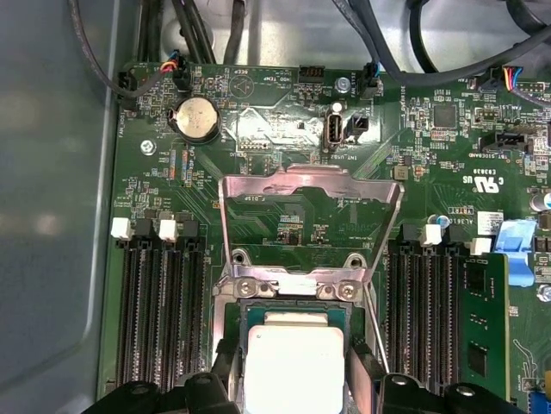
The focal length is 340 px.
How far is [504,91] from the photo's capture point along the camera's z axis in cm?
17.2

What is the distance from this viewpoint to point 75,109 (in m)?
0.137

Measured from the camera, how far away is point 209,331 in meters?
0.158

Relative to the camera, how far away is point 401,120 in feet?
0.556

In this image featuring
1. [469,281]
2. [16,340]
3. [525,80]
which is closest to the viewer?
[16,340]

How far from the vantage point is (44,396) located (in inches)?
4.88

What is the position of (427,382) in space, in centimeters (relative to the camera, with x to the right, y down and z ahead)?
(7.0, 7.9, 15.5)

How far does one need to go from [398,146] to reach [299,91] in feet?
0.184

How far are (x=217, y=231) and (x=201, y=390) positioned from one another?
0.264 feet

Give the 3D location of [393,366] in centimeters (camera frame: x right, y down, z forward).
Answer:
(5.5, 7.2, 15.6)

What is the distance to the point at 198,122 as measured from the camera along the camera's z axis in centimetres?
16.3

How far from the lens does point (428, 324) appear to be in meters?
0.157

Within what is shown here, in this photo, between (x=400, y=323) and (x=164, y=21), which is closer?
(x=400, y=323)

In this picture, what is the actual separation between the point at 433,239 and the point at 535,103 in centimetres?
9.5

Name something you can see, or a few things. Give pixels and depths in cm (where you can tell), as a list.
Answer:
- cpu cover (259, 185)
- round silver battery (197, 116): 16.3 cm

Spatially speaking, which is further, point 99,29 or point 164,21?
point 164,21

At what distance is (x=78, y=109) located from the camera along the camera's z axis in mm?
139

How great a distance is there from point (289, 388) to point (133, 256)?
94mm
